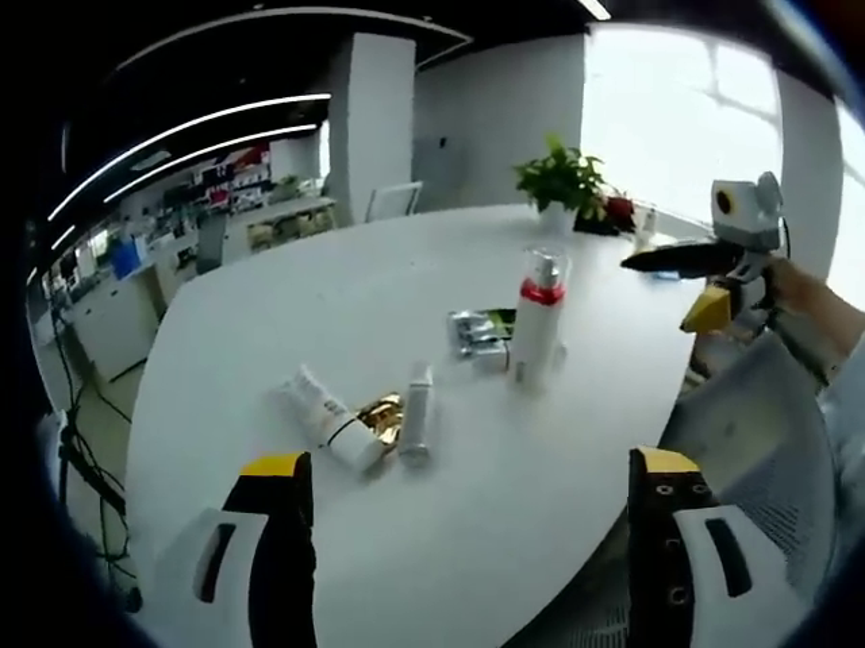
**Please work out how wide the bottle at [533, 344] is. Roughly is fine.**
Measured across, the bottle at [533, 344] comes to 4 cm.

